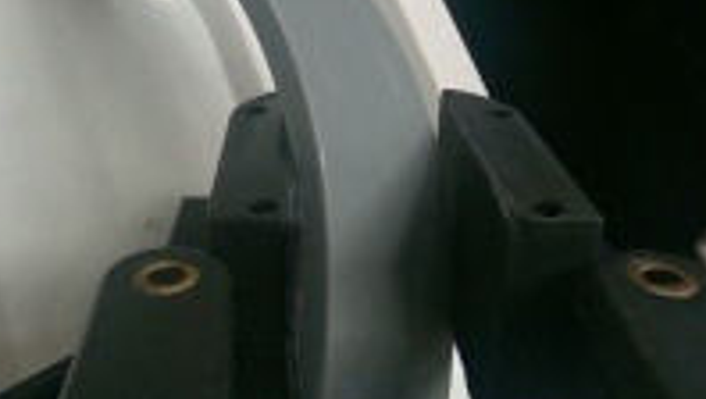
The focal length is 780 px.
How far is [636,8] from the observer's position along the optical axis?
1239 mm

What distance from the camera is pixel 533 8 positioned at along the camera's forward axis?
52.24 inches

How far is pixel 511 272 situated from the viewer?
0.252ft

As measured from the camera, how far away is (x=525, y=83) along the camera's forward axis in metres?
1.355

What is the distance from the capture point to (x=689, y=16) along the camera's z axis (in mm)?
1198

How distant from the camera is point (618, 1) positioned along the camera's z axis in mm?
1253
